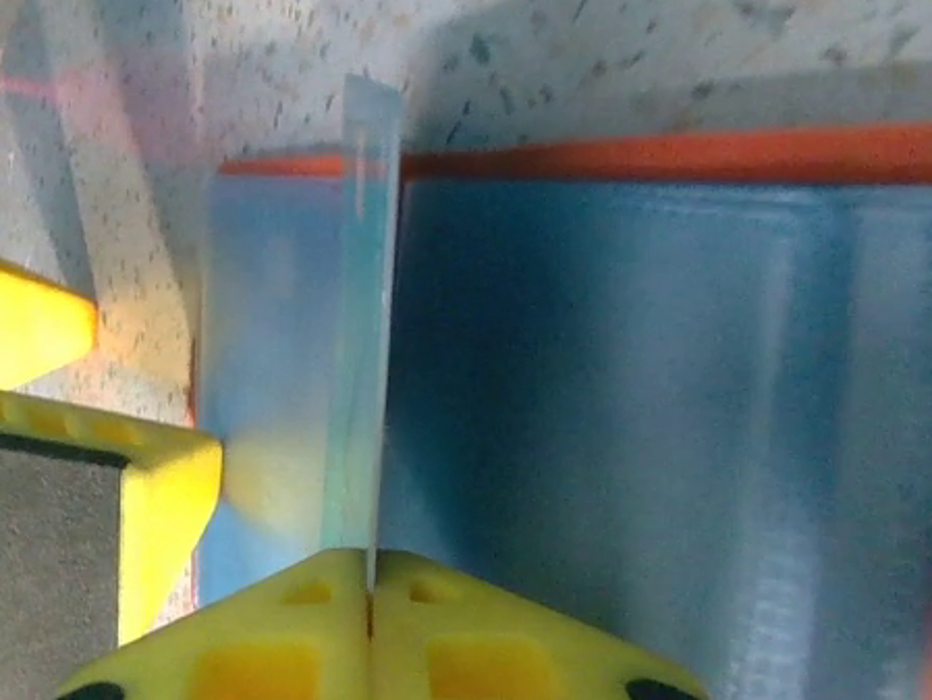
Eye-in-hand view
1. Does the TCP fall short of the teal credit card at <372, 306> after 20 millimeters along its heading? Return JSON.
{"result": true}
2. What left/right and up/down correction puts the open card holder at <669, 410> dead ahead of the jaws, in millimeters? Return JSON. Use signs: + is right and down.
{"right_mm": 32, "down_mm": -22}
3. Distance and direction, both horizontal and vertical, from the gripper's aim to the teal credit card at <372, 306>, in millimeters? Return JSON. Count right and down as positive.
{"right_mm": 0, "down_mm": -16}
